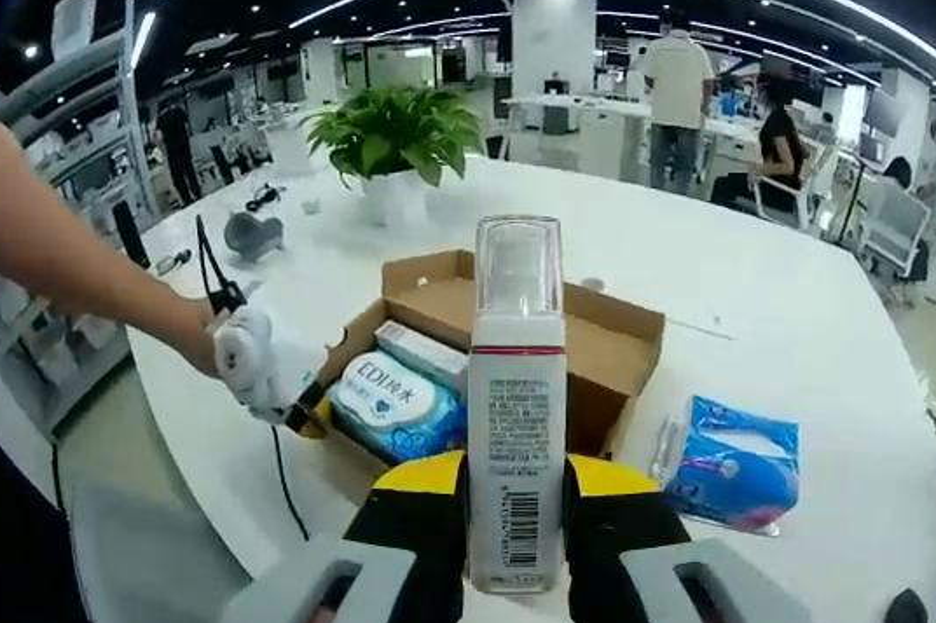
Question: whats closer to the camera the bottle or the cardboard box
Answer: The bottle is closer.

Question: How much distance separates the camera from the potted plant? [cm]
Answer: Depth: 63.4 cm.

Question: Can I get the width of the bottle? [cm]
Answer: I'd put it at 2.6 cm.

